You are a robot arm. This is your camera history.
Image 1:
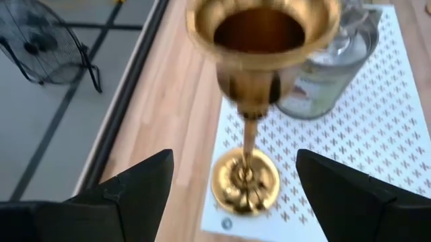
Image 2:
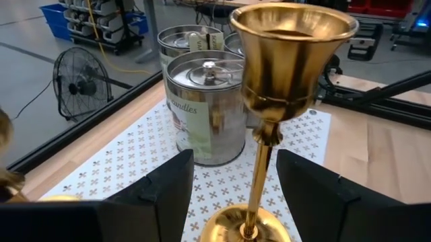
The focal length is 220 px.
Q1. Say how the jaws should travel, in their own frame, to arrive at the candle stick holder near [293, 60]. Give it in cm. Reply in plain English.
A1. In the end effector's own frame, reaching the candle stick holder near [293, 60] takes a move of 1.2 centimeters right, 5.1 centimeters up and 3.1 centimeters back.

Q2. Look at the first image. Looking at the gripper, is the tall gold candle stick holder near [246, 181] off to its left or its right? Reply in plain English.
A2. To line up with the tall gold candle stick holder near [246, 181], the gripper must shift right.

